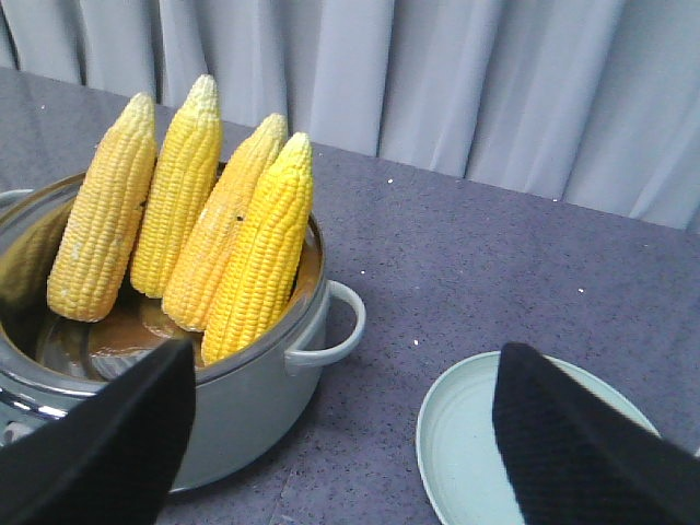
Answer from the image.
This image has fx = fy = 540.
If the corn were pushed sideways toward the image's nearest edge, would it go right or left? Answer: Left.
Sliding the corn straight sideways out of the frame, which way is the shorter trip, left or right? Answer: Left.
